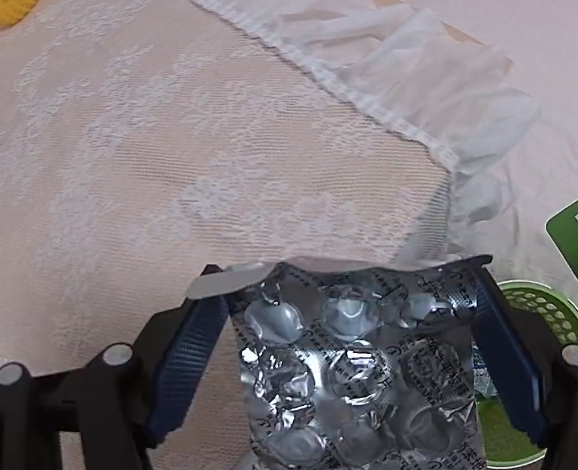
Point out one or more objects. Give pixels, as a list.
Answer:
- lace-covered table (91,177)

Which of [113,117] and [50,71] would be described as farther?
[50,71]

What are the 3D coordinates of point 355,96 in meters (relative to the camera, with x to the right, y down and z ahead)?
(0.042, -0.089, 0.246)

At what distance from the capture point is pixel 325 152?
23.9 centimetres

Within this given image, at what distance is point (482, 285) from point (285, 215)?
14.0 cm

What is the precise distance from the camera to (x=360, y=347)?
0.358ft

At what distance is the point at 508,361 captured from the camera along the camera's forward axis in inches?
3.14

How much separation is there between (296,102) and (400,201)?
9.3 centimetres

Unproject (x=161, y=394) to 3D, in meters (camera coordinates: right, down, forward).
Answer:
(-0.027, 0.033, 0.076)

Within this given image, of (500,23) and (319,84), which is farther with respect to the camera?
(500,23)

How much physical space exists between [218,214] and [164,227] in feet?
0.112

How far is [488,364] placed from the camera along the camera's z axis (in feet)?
0.305

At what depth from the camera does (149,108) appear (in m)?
0.262

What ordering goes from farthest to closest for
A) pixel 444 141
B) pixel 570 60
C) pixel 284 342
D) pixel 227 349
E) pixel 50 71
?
pixel 570 60 > pixel 50 71 > pixel 444 141 > pixel 227 349 > pixel 284 342

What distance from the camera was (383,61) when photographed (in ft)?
0.792

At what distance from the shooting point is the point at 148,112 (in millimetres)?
262

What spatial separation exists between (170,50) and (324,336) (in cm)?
25.7

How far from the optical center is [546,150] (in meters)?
0.564
